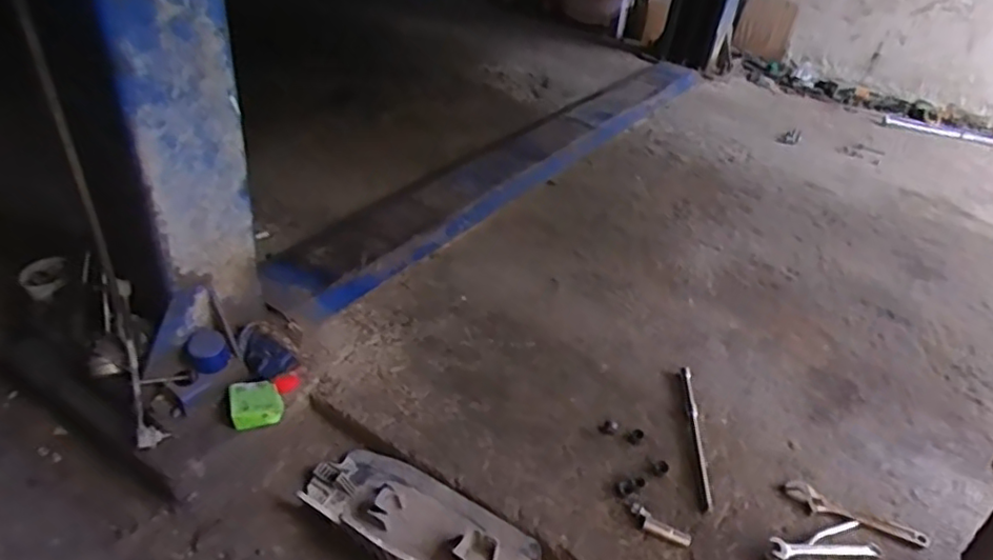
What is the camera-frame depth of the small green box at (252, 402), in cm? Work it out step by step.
Edges: (228, 406), (284, 406)
Physical span across the line of sight ≈ 10.4 cm
Apparent span = 284 - 228 = 56 px
Focal length ≈ 630 px
Depth = focal length × physical span / apparent span = 630 × 10.4 / 56 = 117.0 cm
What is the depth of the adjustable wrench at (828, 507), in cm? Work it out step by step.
Edges: (781, 486), (925, 548)
Physical span across the line of sight ≈ 28.7 cm
Apparent span = √((925 - 781)² + (548 - 486)²) = 157 px
Depth = focal length × physical span / apparent span = 630 × 28.7 / 157 = 115.2 cm
